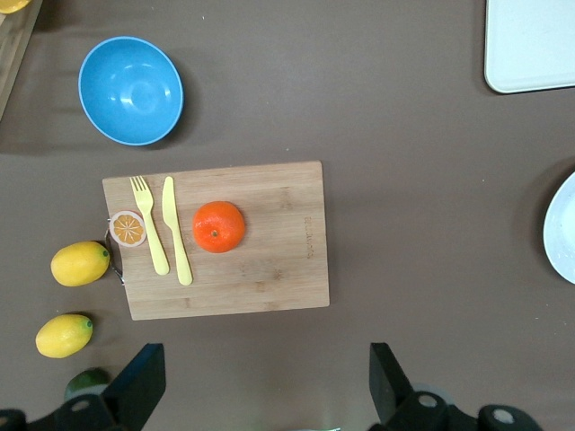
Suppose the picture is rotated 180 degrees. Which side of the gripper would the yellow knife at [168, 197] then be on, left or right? right
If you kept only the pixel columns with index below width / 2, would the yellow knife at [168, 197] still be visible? yes
